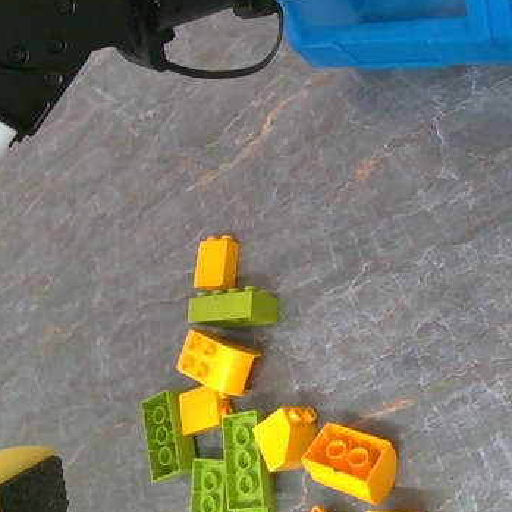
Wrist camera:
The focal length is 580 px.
[request] If this image were displayed mirrored, would the green lego @ (169, 446) show up on the left or right half?
[reply] Right
[request] If the gripper and the green lego @ (169, 446) were listed in the camera's left-to-right order, would the green lego @ (169, 446) come last?
[reply] No
